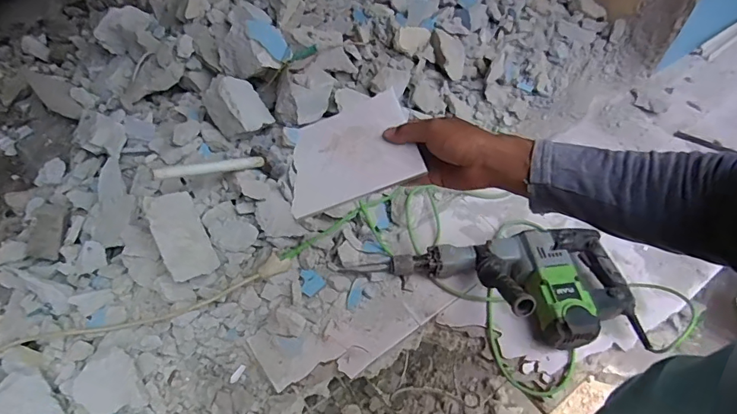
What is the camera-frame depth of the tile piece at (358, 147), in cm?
58.1
